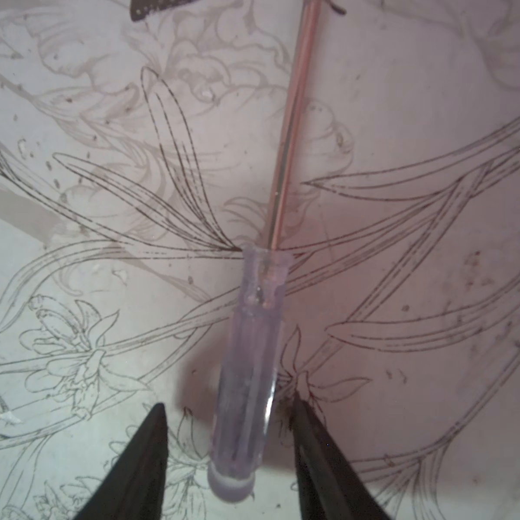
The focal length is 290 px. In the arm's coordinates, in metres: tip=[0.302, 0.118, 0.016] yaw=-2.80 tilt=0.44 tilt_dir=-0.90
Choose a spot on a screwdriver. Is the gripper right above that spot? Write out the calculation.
Screwdriver: pixel (229, 486)
Where the gripper would land: (225, 420)
Offset right in the image ~ 0.000 m
Offset up in the image ~ -0.024 m
Image right, in the arm's axes = (cos(yaw), sin(yaw)) = (cos(-2.80), sin(-2.80)) = (-0.942, -0.335)
Image up, in the arm's axes = (-sin(yaw), cos(yaw)) = (0.335, -0.942)
Move = offset right * image right + offset up * image up = 0.000 * (-0.942, -0.335) + (-0.024) * (0.335, -0.942) = (-0.008, 0.023) m
Goal = tip + move = (0.302, 0.118) + (-0.008, 0.023) = (0.294, 0.141) m
Length of the move = sqrt((-0.008)**2 + 0.023**2) = 0.024 m
Lined up (within 0.02 m)? 0.024 >= 0.02, so no
